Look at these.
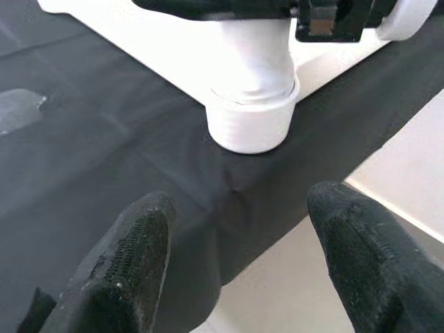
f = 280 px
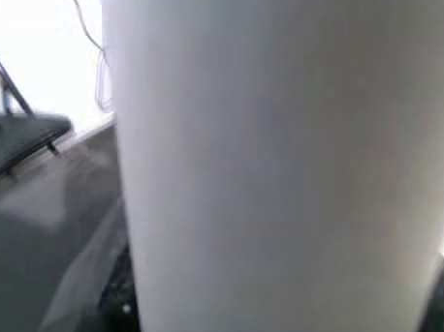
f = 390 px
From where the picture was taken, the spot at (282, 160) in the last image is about 0.049 m away.
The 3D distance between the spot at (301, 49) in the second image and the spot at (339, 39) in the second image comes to 0.004 m.
